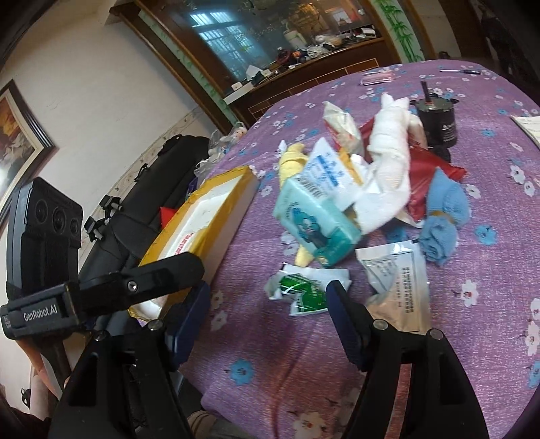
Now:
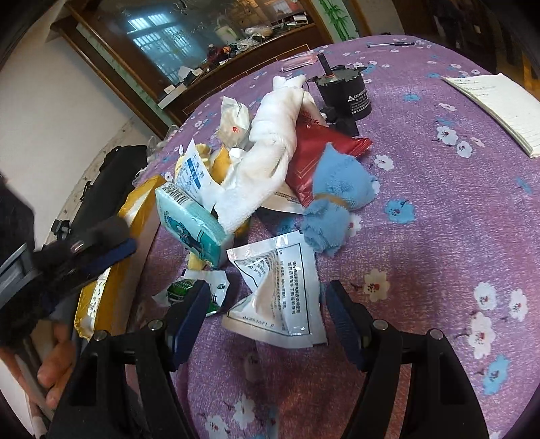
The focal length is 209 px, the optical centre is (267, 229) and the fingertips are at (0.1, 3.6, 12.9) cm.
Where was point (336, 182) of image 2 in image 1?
[451, 203]
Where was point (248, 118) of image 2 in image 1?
[356, 128]
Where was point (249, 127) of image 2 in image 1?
[364, 138]
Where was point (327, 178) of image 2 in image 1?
[444, 199]
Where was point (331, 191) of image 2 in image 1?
[446, 210]
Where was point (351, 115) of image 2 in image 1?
[442, 142]
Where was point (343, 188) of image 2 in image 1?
[455, 209]
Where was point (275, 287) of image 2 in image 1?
[394, 288]
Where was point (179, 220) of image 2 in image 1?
[311, 213]
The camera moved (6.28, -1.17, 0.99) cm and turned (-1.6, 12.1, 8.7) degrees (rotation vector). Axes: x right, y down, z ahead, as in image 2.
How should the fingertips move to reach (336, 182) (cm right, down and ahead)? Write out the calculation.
Match in image 1: (451, 203)
Lens distortion: too large to triangulate
Estimated depth ≈ 12.9 cm
Right of the camera ≈ 4.5 cm
Down from the camera ≈ -3.0 cm
From the fingertips = (right, down, depth) - fingertips = (4.5, -3.0, 12.9) - (0.1, 3.6, 12.9) = (4.4, -6.6, 0.0) cm
Between the fingers? no
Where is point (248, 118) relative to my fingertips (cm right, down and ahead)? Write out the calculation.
Match in image 1: (356, 128)
Lens distortion: too large to triangulate
Estimated depth ≈ 22.0 cm
Right of the camera ≈ -2.3 cm
Down from the camera ≈ -12.9 cm
From the fingertips = (right, down, depth) - fingertips = (-2.3, -12.9, 22.0) - (0.1, 3.6, 12.9) = (-2.4, -16.5, 9.1) cm
Between the fingers? no
